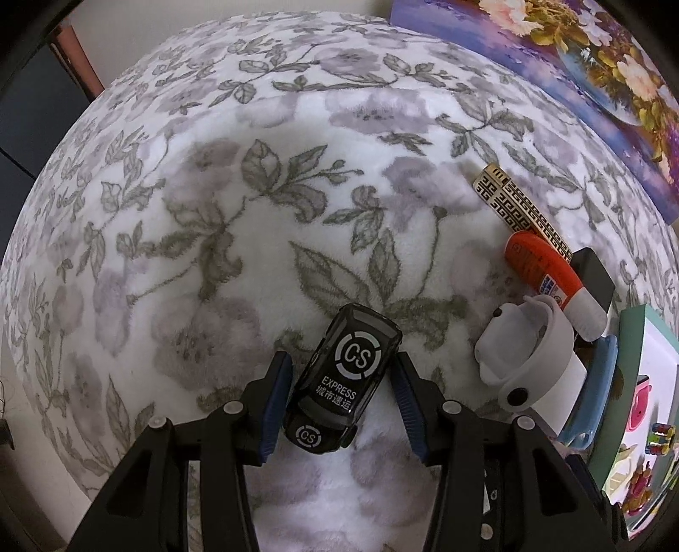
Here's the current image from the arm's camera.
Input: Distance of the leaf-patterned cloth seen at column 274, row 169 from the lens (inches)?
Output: 5.9 inches
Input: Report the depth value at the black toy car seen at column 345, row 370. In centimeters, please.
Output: 9.9 centimeters
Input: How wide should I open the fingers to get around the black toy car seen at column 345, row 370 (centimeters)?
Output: 3.0 centimeters
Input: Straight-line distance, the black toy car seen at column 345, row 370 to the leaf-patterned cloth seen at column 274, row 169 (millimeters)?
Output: 128 millimeters
